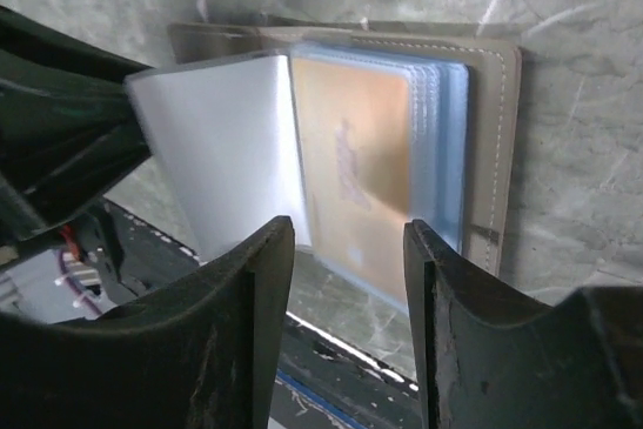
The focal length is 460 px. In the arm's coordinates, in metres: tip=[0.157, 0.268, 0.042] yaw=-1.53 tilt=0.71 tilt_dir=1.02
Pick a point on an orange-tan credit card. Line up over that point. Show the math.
Orange-tan credit card: at (352, 162)
Spot straight below the gripper: (387, 197)
Offset right in the picture ~ -0.016 m
Offset up in the picture ~ 0.009 m
Picture right, in the arm's axes = (cos(yaw), sin(yaw)) = (cos(-1.53), sin(-1.53)) = (0.041, -0.999)
Picture up, in the arm's axes = (-sin(yaw), cos(yaw)) = (0.999, 0.041)
Move = offset right * picture right + offset up * picture up = -0.016 * (0.041, -0.999) + 0.009 * (0.999, 0.041) = (0.008, 0.016) m
Goal = tip + move = (0.157, 0.268) + (0.008, 0.016) = (0.165, 0.284) m
Distance to move = sqrt(0.008**2 + 0.016**2) = 0.018 m
Lined up already (within 0.02 m)? 0.018 < 0.02, so yes
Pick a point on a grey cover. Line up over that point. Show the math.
Grey cover: at (500, 127)
Spot straight below the gripper: (387, 197)
Offset right in the picture ~ 0.030 m
Offset up in the picture ~ 0.030 m
Picture right, in the arm's axes = (cos(yaw), sin(yaw)) = (cos(-1.53), sin(-1.53)) = (0.041, -0.999)
Picture up, in the arm's axes = (-sin(yaw), cos(yaw)) = (0.999, 0.041)
Move = offset right * picture right + offset up * picture up = 0.030 * (0.041, -0.999) + 0.030 * (0.999, 0.041) = (0.031, -0.029) m
Goal = tip + move = (0.157, 0.268) + (0.031, -0.029) = (0.188, 0.239) m
Distance to move = sqrt(0.031**2 + (-0.029)**2) = 0.042 m
Lined up already (within 0.02 m)? 0.042 >= 0.02, so no
